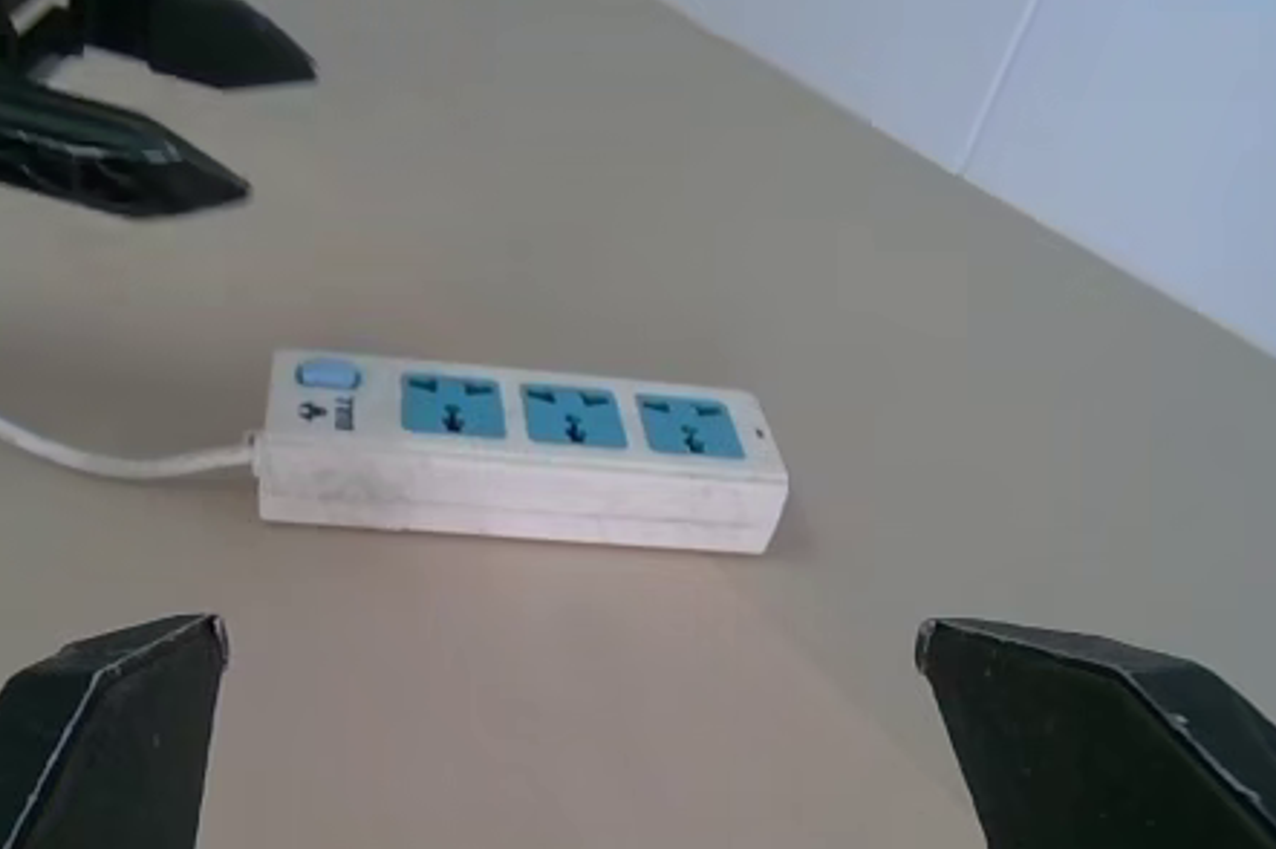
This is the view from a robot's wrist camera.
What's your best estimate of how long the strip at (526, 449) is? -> I'd put the strip at (526, 449) at 170 millimeters.
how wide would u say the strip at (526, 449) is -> Close to 59 millimeters.
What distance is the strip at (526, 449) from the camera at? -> 367 millimeters from the camera.
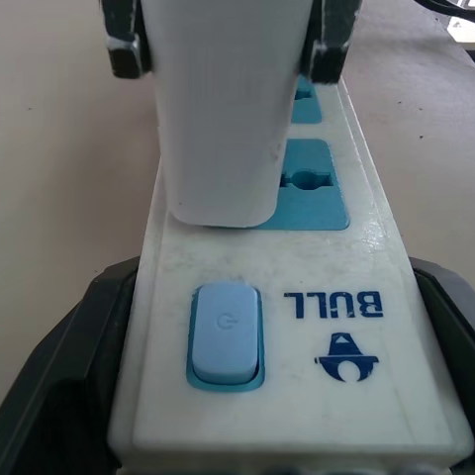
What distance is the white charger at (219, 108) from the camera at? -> 64 millimeters from the camera.
